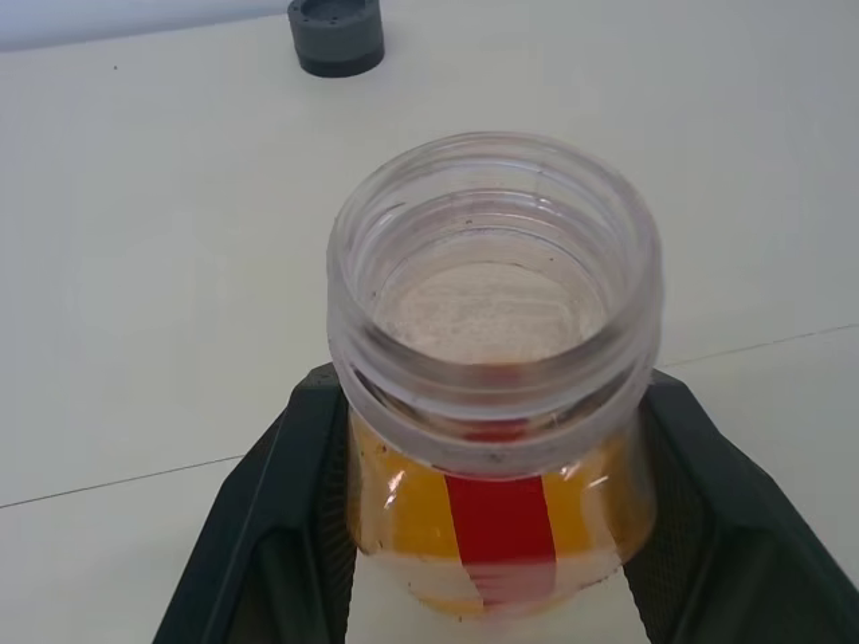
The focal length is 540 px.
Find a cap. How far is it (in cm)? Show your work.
Pixel: (338, 39)
Endpoints: (293, 38), (383, 38)
Apparent span = 383 − 293 = 90 px
Physical span ≈ 6.3 cm
Distance = focal length × physical span / apparent span = 540 × 6.3 / 90 = 37.8 cm
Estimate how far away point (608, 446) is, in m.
0.068
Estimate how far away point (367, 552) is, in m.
0.070
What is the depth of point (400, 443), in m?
0.065
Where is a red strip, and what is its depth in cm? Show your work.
Pixel: (502, 526)
Endpoints: (458, 544), (551, 528)
Apparent span = √((551 − 458)² + (544 − 528)²) = 94 px
Physical span ≈ 1.2 cm
Distance = focal length × physical span / apparent span = 540 × 1.2 / 94 = 6.9 cm
